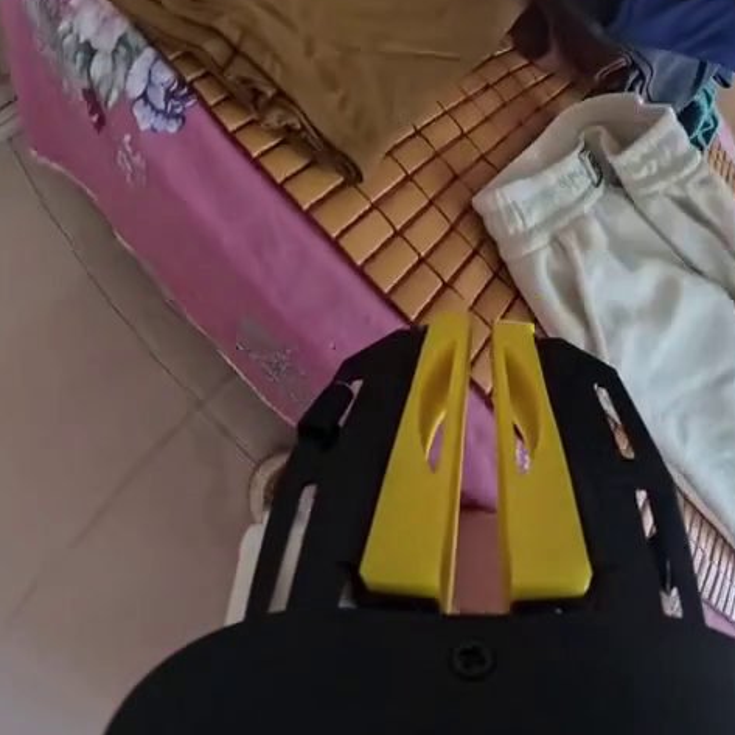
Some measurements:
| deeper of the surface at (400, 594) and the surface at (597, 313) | the surface at (597, 313) |
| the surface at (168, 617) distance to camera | 0.689 metres |
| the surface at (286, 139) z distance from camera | 0.280 metres |
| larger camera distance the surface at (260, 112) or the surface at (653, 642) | the surface at (260, 112) |
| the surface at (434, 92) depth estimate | 0.331 metres |
